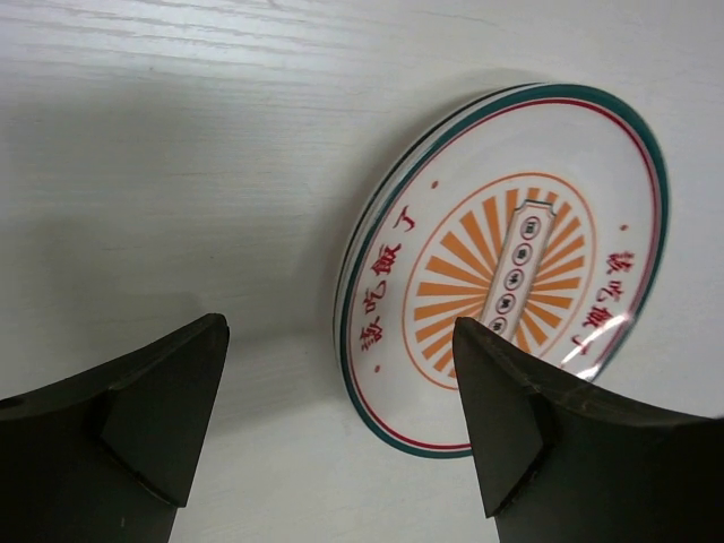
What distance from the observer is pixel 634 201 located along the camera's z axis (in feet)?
0.708

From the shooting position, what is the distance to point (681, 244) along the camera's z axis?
0.284 meters

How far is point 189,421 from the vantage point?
120mm

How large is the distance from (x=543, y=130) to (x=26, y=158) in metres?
0.180

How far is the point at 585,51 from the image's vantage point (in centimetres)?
19.5

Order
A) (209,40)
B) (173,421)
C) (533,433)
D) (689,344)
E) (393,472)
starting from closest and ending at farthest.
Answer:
(533,433) < (173,421) < (209,40) < (393,472) < (689,344)

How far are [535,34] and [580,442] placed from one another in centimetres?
17.6

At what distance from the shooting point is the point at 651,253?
0.762 ft

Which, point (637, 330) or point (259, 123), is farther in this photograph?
point (637, 330)

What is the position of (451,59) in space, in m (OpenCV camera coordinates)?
(0.038, -0.084, 0.172)

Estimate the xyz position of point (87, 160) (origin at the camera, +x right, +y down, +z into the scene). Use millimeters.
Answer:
(-83, -36, 137)

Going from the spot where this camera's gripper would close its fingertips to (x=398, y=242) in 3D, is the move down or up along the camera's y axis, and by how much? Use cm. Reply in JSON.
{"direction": "up", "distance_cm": 3.0}

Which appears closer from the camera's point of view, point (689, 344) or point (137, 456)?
point (137, 456)

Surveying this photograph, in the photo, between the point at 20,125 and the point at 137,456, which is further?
the point at 20,125

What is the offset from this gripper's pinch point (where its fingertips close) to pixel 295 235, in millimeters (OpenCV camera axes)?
(-17, -32, 25)

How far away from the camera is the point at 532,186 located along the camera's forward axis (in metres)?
0.193

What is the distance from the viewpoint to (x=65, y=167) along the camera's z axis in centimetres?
13.5

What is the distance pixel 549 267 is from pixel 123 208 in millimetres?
189

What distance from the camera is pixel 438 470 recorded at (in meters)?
0.273

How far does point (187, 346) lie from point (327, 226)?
0.079 m

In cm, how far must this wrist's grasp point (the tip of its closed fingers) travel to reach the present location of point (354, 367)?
4.1

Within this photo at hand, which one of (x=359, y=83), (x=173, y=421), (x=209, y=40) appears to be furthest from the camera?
(x=359, y=83)

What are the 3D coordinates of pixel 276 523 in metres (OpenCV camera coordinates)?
(-0.041, 0.132, 0.235)

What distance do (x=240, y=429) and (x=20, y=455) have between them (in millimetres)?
147

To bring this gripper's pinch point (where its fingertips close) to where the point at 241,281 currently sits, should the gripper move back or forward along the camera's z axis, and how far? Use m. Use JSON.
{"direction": "forward", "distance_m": 0.023}

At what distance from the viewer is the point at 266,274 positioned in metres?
0.176

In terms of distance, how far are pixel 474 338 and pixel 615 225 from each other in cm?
14.5
